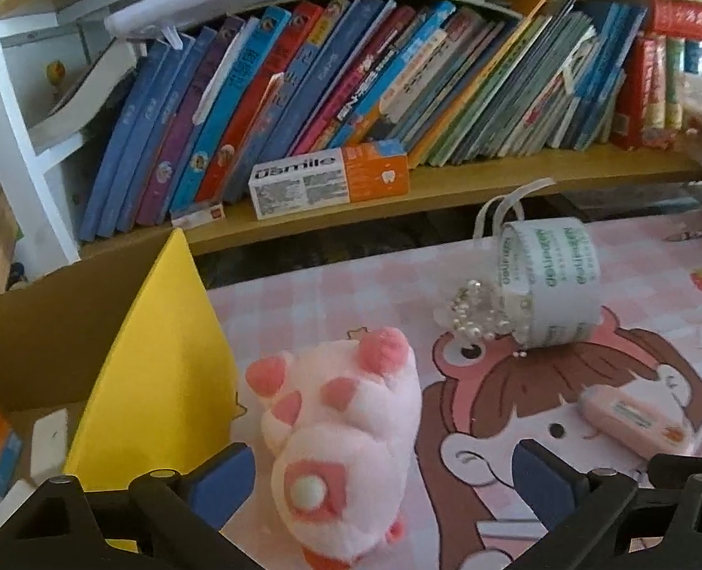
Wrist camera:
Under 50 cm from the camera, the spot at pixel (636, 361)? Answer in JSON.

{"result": true}

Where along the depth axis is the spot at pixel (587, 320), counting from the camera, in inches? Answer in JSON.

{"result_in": 9.9}

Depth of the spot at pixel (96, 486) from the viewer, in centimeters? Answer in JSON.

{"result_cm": 13.0}

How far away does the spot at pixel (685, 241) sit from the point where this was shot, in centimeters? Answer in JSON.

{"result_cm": 37.2}

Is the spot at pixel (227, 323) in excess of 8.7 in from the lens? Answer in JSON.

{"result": true}

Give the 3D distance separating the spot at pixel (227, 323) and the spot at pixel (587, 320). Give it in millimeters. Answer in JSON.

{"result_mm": 275}

